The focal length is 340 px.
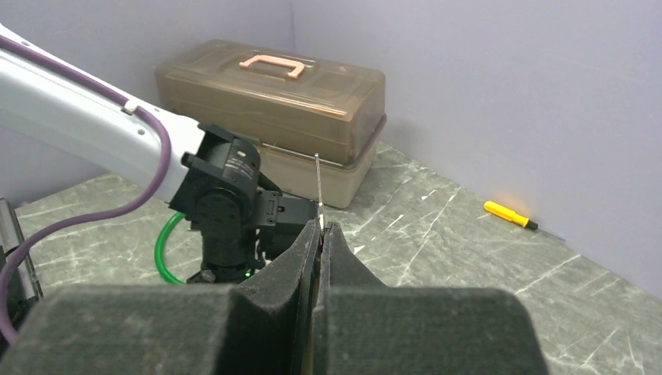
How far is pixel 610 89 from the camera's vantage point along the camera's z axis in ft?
1.543

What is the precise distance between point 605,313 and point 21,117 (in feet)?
2.420

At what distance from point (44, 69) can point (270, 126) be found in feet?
1.214

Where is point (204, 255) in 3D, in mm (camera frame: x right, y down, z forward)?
(-138, 73, 352)

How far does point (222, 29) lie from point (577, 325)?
2.918ft

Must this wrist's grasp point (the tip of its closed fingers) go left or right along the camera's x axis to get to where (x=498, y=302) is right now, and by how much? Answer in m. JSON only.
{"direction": "right", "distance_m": 0.021}

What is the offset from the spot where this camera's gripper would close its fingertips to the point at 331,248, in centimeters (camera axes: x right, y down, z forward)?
(0.4, 0.1, -4.1)

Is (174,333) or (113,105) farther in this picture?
(113,105)

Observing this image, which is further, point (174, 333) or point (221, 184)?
point (221, 184)

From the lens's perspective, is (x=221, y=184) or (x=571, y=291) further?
(x=571, y=291)

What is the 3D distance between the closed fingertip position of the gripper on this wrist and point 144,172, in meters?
0.196

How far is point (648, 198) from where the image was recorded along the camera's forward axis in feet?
1.619

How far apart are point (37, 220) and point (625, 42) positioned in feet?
3.214

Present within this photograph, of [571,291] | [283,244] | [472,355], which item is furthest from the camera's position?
[571,291]

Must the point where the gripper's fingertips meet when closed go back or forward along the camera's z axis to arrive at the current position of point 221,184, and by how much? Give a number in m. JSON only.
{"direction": "forward", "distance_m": 0.142}

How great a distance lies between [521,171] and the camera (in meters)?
0.620

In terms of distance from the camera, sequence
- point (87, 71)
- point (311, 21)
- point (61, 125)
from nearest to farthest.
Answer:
point (61, 125)
point (87, 71)
point (311, 21)

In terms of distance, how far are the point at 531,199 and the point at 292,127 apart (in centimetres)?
46.0

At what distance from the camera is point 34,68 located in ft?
0.775

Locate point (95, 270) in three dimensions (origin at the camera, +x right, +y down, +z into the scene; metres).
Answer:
(-0.391, 0.137, 0.543)

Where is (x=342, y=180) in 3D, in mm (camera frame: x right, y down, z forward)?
(9, -9, 601)

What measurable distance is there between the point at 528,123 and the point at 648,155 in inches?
6.50

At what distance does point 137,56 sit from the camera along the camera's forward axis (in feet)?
2.246

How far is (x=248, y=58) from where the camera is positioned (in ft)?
2.189

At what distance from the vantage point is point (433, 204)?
683 mm

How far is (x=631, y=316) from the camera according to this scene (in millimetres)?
514

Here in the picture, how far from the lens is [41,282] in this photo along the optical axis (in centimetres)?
52.4
